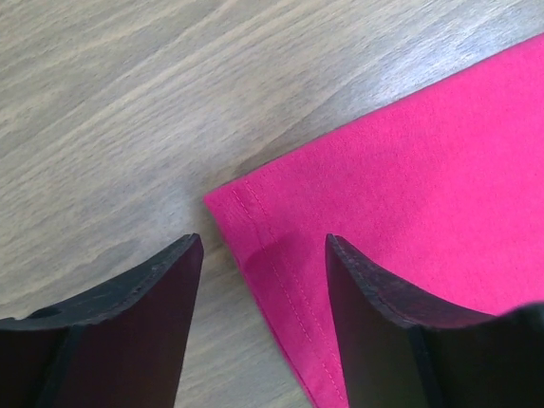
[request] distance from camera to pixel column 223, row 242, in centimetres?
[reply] 17.5 centimetres.
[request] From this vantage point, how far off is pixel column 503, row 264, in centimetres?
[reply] 17.8 centimetres.
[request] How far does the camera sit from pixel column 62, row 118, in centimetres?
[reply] 16.6 centimetres.
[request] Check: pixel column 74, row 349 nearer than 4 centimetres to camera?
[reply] No.
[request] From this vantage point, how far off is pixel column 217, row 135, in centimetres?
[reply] 16.8 centimetres.
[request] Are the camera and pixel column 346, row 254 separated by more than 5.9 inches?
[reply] No.
